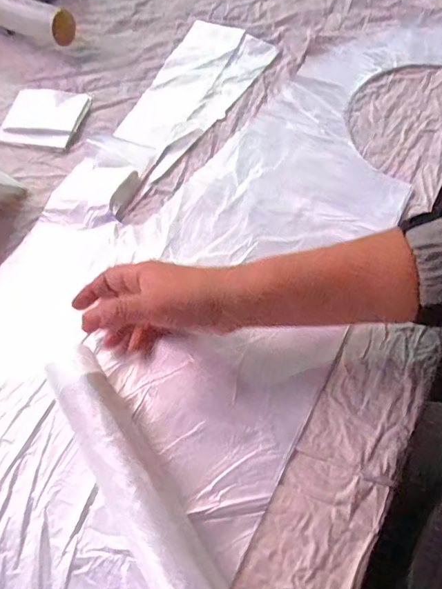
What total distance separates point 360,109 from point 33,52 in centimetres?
40.8

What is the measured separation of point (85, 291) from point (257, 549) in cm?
22.8

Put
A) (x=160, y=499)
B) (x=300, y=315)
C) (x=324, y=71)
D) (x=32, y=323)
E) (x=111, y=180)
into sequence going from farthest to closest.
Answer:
(x=324, y=71), (x=111, y=180), (x=32, y=323), (x=300, y=315), (x=160, y=499)

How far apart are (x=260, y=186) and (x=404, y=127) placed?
0.17 meters

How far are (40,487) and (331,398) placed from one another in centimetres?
22.8

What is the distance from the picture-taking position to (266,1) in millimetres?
617

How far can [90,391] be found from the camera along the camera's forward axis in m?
0.33

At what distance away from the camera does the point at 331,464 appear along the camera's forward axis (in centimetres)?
34.2

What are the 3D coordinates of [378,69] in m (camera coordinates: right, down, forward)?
(0.176, -0.251, 0.545)

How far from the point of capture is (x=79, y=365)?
0.35m

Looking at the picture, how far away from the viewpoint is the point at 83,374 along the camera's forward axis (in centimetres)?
34.2

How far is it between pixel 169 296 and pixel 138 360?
0.09 metres

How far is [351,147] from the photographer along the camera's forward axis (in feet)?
1.61

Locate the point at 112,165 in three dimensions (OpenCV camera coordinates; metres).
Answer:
(-0.110, -0.131, 0.487)

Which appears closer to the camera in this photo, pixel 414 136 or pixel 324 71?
pixel 414 136

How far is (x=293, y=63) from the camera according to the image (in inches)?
22.04

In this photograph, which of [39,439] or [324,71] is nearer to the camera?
[39,439]

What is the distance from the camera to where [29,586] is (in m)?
0.31

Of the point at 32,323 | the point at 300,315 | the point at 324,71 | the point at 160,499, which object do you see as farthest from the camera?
the point at 324,71

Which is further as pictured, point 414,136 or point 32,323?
point 414,136

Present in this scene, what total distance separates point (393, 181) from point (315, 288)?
0.20m

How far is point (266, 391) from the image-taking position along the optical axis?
1.218ft

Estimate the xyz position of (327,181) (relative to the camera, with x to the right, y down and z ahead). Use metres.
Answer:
(0.104, -0.112, 0.476)
